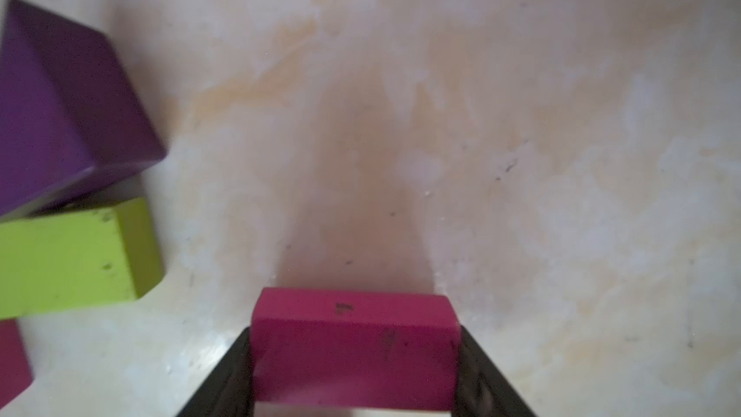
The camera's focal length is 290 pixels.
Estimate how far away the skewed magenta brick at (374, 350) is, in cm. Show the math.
Real size: about 5.9 cm
Opposite edges: (250, 345), (458, 354)
Apparent size = sqrt((458 - 250)^2 + (354 - 345)^2) = 208 px
Distance = focal length * real size / apparent size = 290 * 5.9 / 208 = 8.2 cm
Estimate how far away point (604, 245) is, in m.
0.11
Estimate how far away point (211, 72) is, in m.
0.10
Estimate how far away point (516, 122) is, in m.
0.10
